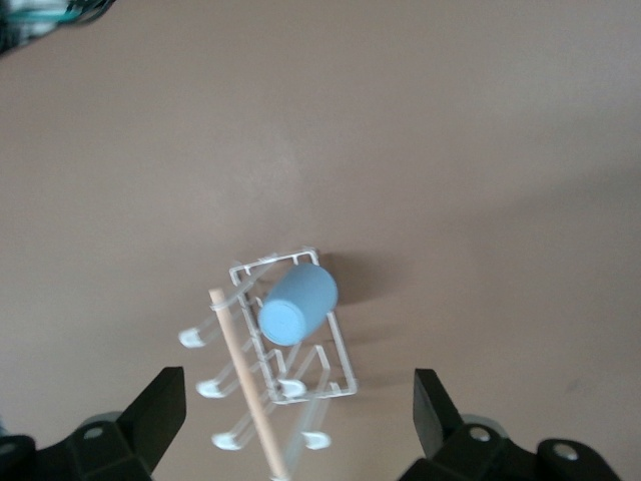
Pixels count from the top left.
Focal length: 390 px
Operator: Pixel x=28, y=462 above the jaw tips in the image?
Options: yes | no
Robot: no
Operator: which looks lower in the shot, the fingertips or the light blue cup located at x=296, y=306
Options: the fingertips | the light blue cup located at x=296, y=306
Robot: the fingertips
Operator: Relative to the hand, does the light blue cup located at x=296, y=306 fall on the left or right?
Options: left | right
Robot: left
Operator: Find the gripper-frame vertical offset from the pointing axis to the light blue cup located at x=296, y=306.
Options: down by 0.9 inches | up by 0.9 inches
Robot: down by 0.9 inches
